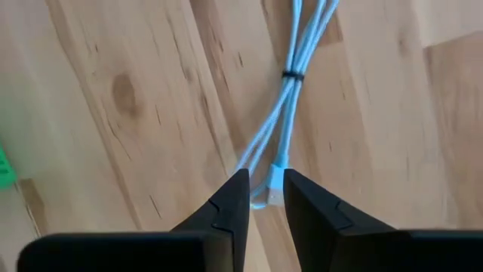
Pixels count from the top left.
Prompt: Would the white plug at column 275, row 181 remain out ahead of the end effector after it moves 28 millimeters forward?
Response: yes

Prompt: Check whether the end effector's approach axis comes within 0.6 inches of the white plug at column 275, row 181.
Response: no

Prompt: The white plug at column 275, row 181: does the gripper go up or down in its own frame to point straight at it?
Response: down

